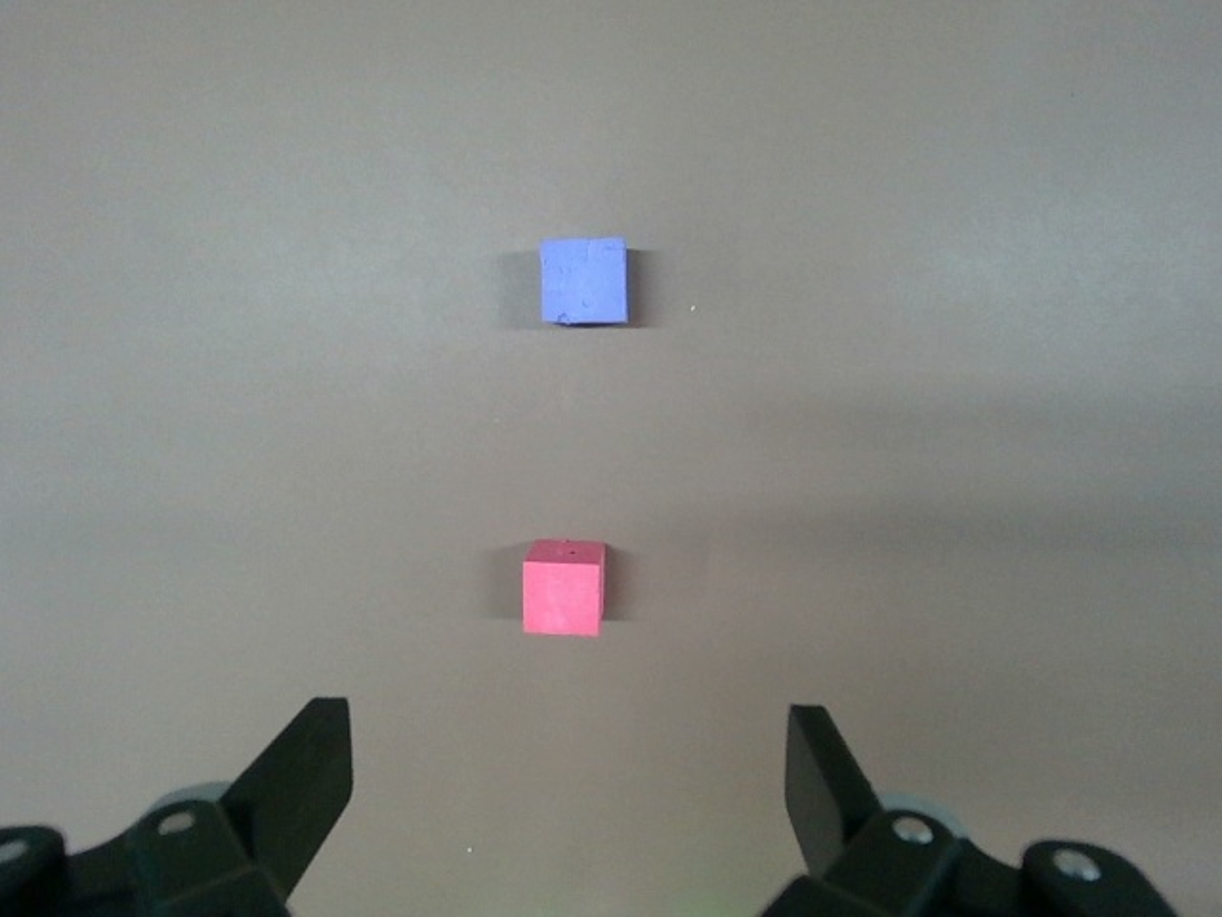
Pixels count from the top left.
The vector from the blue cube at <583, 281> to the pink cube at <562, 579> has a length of 227 millimetres.
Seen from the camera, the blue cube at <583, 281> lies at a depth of 536 millimetres.
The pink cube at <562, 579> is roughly 61 millimetres across.
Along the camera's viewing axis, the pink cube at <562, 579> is 578 millimetres out.
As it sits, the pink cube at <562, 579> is 57 millimetres tall.
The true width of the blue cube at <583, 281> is 61 millimetres.
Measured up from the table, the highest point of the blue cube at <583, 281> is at 58 millimetres.
